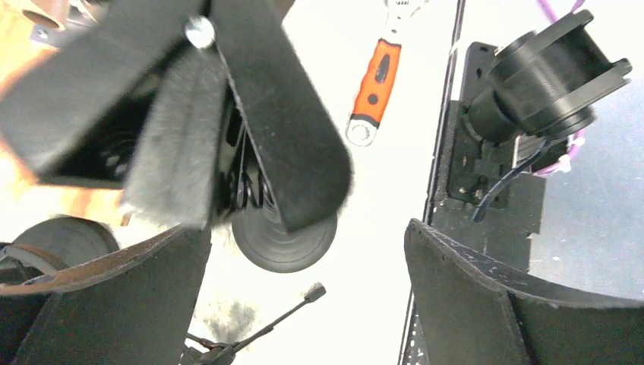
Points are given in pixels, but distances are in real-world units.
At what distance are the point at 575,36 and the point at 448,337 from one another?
264mm

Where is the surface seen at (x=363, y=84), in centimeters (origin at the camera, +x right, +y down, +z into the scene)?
(4.8, -11.5, 37.4)

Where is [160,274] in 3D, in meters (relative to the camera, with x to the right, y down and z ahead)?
(-0.050, 0.028, 0.102)

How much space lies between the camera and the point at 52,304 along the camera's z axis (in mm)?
61

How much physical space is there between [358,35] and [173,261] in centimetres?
36.9

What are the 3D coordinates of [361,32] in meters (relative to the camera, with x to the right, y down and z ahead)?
(0.049, -0.187, 0.401)

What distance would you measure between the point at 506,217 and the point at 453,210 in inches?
2.42

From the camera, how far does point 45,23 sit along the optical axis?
0.31m

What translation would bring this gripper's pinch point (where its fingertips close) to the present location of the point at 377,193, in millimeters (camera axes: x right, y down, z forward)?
(69, -8, 214)

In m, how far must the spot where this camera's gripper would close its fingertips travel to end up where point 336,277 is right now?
0.21

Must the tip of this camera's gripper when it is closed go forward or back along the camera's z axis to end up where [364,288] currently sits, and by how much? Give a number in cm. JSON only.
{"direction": "forward", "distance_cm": 19.4}

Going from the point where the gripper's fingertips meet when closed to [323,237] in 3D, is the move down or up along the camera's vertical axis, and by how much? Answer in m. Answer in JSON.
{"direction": "down", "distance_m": 0.037}

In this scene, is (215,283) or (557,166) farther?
(557,166)

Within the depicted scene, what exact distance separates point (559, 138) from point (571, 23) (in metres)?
0.09

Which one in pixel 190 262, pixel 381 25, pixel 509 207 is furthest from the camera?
pixel 381 25

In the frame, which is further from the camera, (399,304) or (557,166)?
(557,166)

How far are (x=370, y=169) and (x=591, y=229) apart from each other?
0.26m

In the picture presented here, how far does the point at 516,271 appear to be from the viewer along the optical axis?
0.292 ft

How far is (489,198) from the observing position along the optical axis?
30.5 centimetres

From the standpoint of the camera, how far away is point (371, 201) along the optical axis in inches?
14.23

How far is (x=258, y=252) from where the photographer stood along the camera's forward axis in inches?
13.09

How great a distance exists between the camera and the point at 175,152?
0.08 meters

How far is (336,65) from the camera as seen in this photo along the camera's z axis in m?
0.39

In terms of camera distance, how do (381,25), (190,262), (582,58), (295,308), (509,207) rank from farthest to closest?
(381,25) → (509,207) → (295,308) → (582,58) → (190,262)

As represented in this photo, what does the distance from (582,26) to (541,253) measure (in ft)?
0.76

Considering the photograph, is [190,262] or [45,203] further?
[45,203]

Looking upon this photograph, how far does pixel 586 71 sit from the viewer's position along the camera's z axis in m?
0.24
